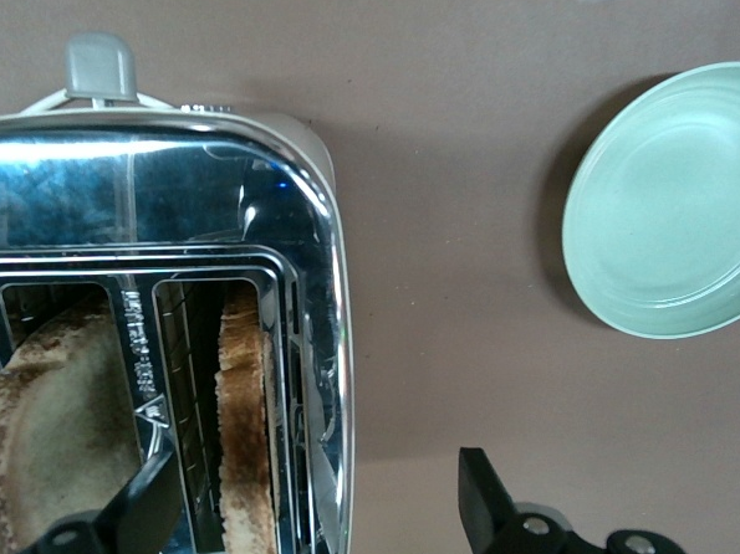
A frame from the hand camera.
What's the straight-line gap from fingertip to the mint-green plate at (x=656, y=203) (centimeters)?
32.6 centimetres
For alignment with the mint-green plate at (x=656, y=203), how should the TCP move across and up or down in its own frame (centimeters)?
right: 23.5 centimetres, then up: 10.2 centimetres
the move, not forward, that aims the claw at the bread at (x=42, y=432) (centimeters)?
left: 9.3 centimetres, then up: 1.1 centimetres
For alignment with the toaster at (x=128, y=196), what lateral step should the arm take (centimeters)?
left: 6.1 centimetres
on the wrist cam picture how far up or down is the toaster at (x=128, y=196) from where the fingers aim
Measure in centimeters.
up: 8.9 centimetres
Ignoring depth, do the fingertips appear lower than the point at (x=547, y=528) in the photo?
no
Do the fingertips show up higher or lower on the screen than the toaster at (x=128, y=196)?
lower
